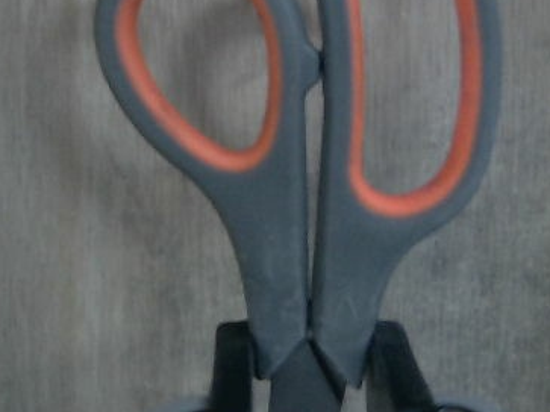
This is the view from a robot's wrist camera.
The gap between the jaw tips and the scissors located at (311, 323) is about 1 in.
